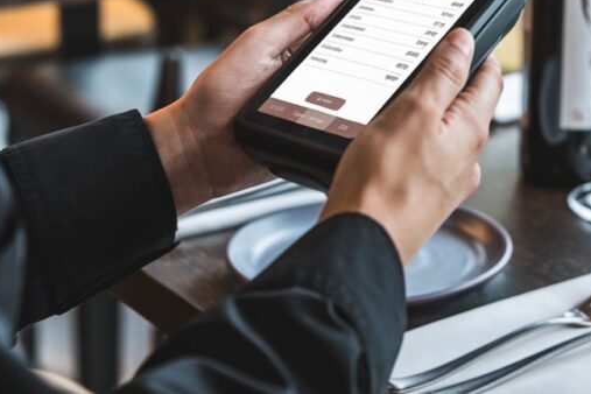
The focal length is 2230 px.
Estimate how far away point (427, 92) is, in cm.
120.6
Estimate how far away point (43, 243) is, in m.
1.281
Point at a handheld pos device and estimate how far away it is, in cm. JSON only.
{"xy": [375, 53], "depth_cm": 131.3}
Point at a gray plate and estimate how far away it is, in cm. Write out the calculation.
Pixel: (423, 275)
Endpoints: (230, 241), (509, 258)
Apparent size = sqrt((509 - 230)^2 + (258 - 241)^2) = 280 px
Physical size ≈ 17.7 cm
Depth = focal length * physical size / apparent size = 2230 * 17.7 / 280 = 141.0 cm
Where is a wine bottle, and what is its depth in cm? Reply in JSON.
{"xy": [560, 20], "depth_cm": 149.5}
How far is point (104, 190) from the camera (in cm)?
130.5
